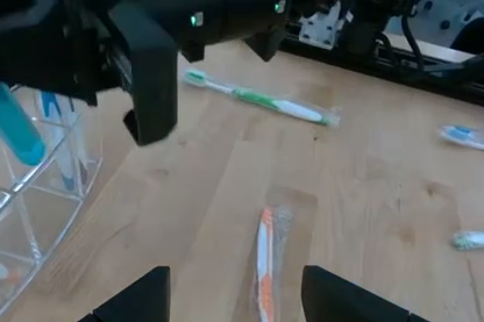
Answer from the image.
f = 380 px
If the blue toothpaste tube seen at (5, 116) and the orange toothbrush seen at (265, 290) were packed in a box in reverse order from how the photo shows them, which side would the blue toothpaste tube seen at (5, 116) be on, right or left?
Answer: right
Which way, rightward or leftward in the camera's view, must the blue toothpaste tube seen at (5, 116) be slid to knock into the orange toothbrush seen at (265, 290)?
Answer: rightward
